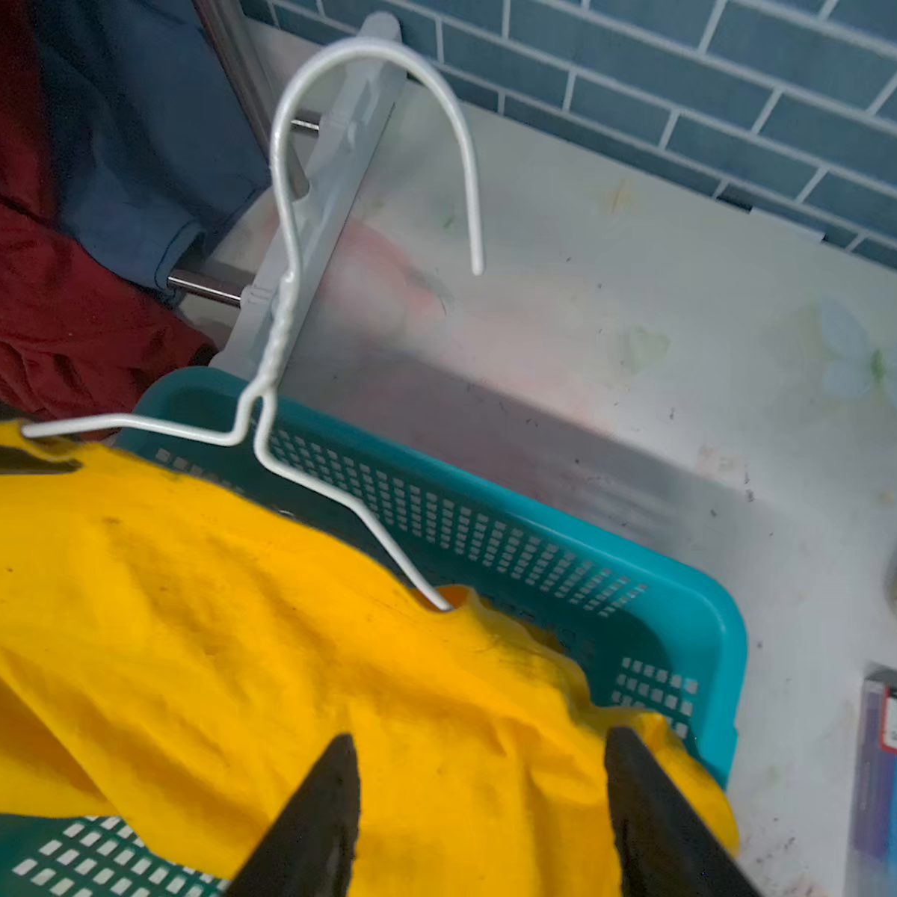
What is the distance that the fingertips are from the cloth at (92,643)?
roughly 7.9 inches
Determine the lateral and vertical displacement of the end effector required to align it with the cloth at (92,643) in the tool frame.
6.3 inches left; 2.7 inches down
